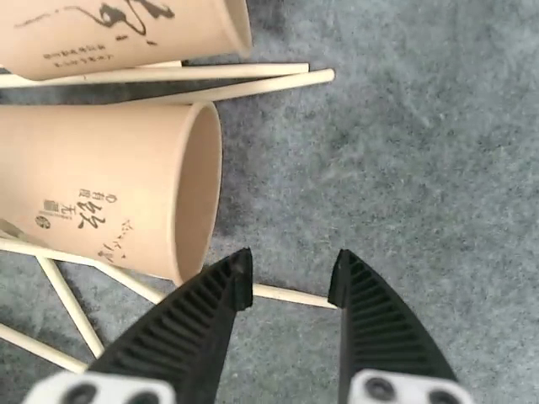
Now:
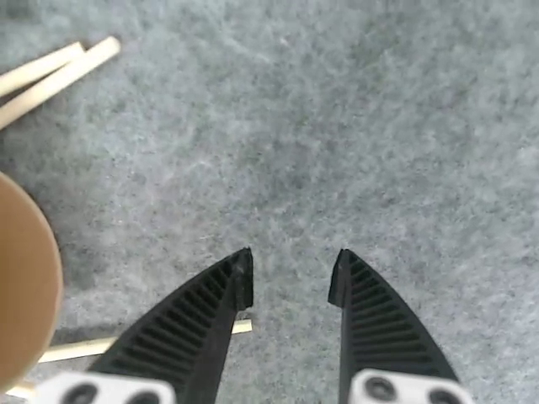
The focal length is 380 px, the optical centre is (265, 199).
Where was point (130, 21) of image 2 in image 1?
[346, 64]
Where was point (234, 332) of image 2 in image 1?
[319, 308]
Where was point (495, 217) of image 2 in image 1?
[531, 285]
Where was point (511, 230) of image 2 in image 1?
[538, 297]
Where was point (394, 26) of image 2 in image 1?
[513, 133]
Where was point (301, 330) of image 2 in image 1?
hidden
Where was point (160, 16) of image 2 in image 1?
[367, 68]
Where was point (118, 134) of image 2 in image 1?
[301, 133]
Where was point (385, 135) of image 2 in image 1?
[481, 202]
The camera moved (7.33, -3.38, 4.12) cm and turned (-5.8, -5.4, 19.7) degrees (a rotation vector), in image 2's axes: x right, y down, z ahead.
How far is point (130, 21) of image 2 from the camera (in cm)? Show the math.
Match in image 1: (346, 64)
Lens distortion: small
Corrected for the turn = (346, 64) rotated by (5.8, 5.4, -19.7) degrees = (327, -11)
Shift in x = 327 - 130 = 197 px
Pixels from centre = 327 - 265 = 62 px
Depth = (focal length * move right - pixels from centre * move ahead) / shift = (380 * 7.33 - 62 * 4.12) / 197 = (2785.4 - 255.44) / 197 = 2529.96 / 197 = 12.8 cm
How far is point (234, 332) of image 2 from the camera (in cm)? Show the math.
Match in image 1: (319, 308)
Lens distortion: small
Corrected for the turn = (319, 308) rotated by (5.8, 5.4, -19.7) degrees = (381, 240)
Shift in x = 381 - 234 = 147 px
Pixels from centre = 381 - 265 = 116 px
Depth = (focal length * move right - pixels from centre * move ahead) / shift = (380 * 7.33 - 116 * 4.12) / 147 = (2785.4 - 477.92) / 147 = 2307.48 / 147 = 15.7 cm
